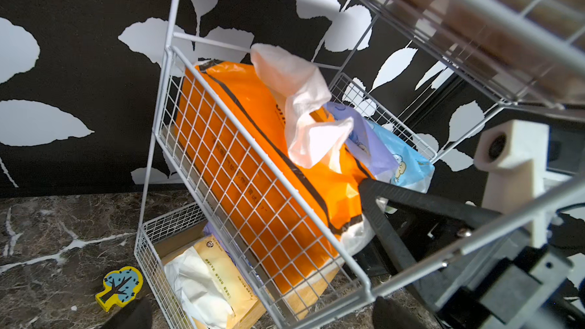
Gripper aimed at the orange pack, within 4 centimetres? Yes.
